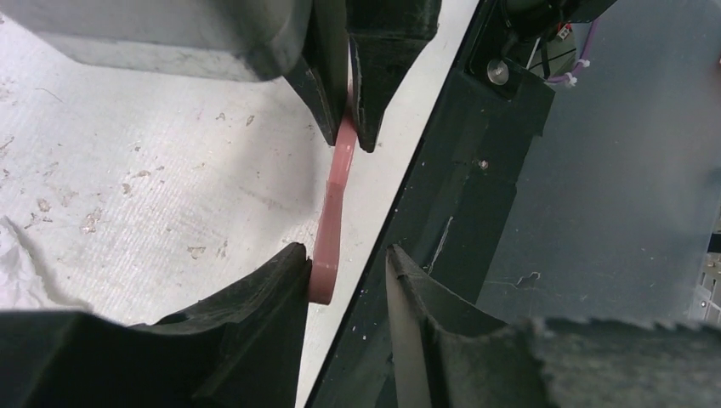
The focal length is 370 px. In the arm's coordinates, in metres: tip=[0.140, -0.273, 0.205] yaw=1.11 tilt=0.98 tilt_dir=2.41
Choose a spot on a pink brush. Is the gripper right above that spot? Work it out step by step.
Pink brush: at (326, 254)
Where the gripper would land: (274, 234)
Gap right in the image ≈ -0.012 m, after correcting for the viewing angle (in raw pixels, the point is right of the landing spot)
Gap up in the image ≈ 0.000 m
Image right, in the arm's axes = (cos(yaw), sin(yaw)) = (cos(1.11), sin(1.11)) = (0.445, 0.896)
Image up, in the arm's axes = (-sin(yaw), cos(yaw)) = (-0.896, 0.445)
Move = gap right × image right + gap up × image up = -0.012 × (0.445, 0.896) + 0.000 × (-0.896, 0.445) = (-0.005, -0.011) m
New position = tip + move = (0.140, -0.273) + (-0.005, -0.011) = (0.135, -0.284) m
Distance to move = √((-0.005)² + (-0.011)²) = 0.012 m
Lined up (within 0.02 m)? 0.012 < 0.02, so yes
